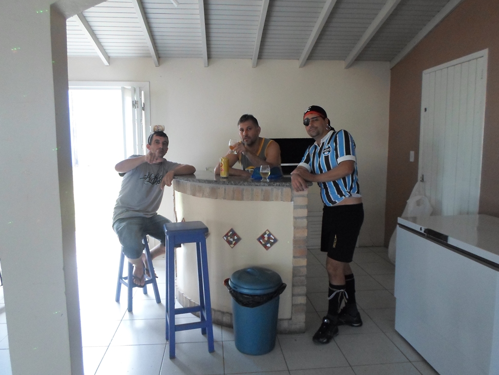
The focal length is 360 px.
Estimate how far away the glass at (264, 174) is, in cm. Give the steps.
Endpoints: (264, 165), (264, 181)
Real size ~ 12.0 cm
Size in the image = 181 - 165 = 16 px
Distance = focal length * real size / size in the image = 360 * 12.0 / 16 = 270.0 cm
